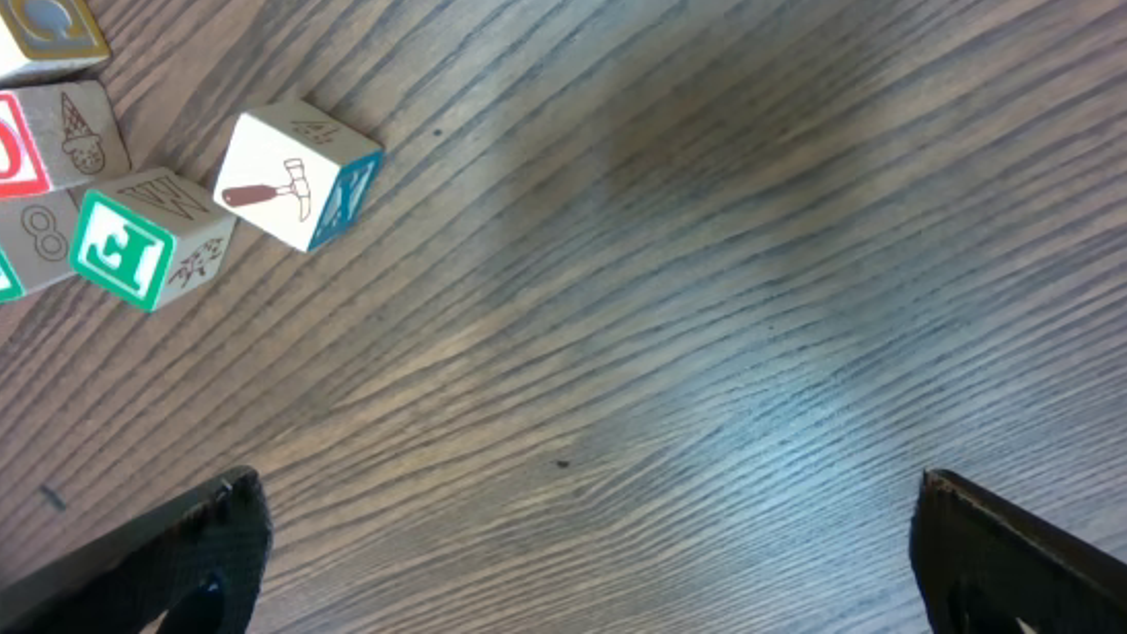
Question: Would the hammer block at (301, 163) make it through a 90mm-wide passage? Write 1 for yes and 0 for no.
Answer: 1

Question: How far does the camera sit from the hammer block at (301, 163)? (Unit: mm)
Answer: 179

